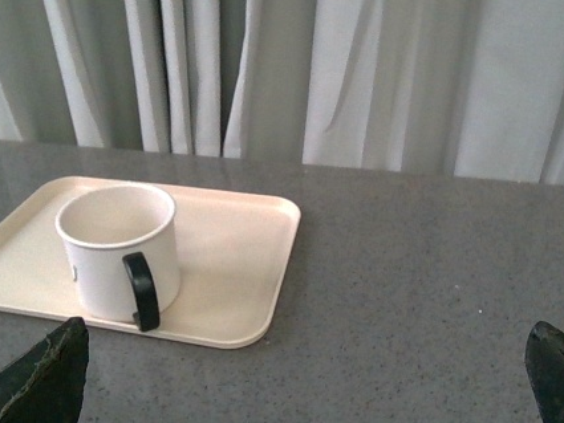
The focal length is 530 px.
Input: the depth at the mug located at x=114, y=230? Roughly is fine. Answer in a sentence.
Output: Looking through the camera, the mug located at x=114, y=230 is about 0.48 meters away.
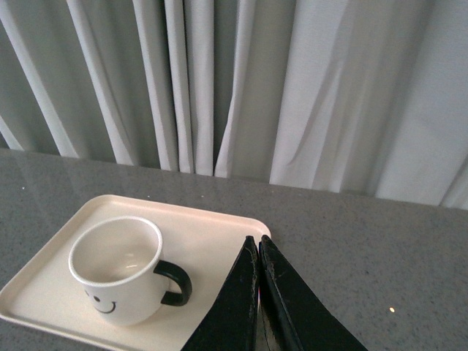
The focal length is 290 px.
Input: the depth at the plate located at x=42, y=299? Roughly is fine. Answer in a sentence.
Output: Looking through the camera, the plate located at x=42, y=299 is about 0.35 meters away.
